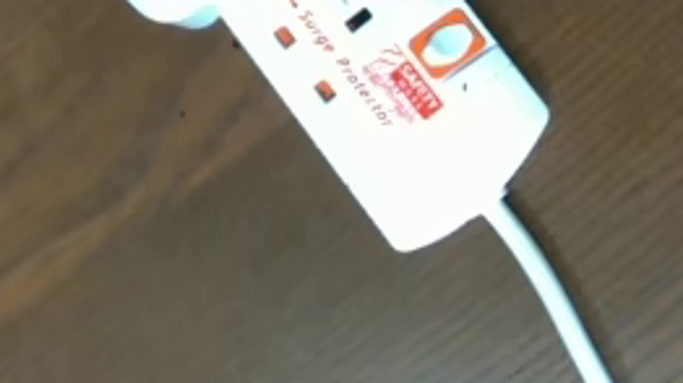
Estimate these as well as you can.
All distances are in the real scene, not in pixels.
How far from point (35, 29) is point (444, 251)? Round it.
7 in

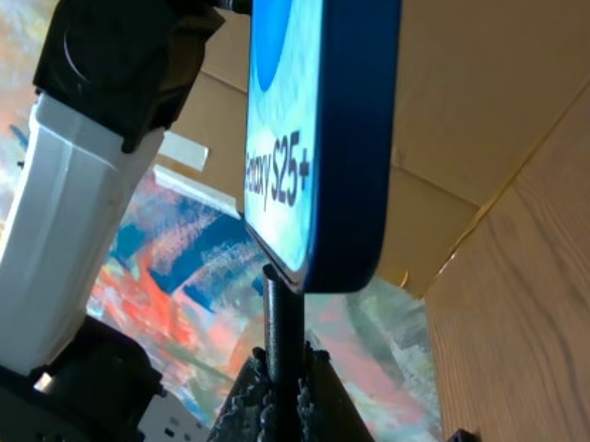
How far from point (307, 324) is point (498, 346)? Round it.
19 in

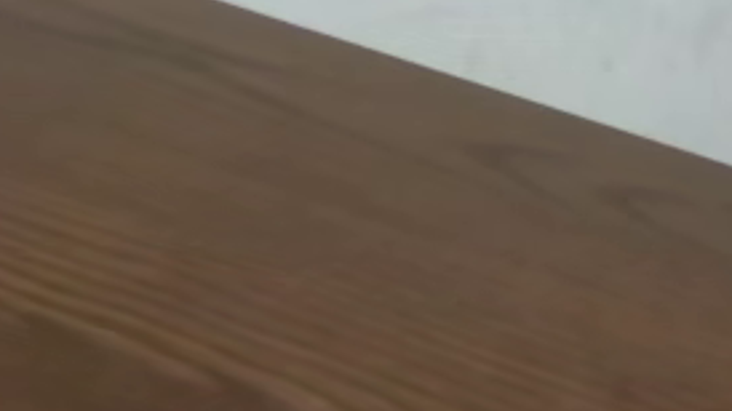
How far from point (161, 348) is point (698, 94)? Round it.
16 in

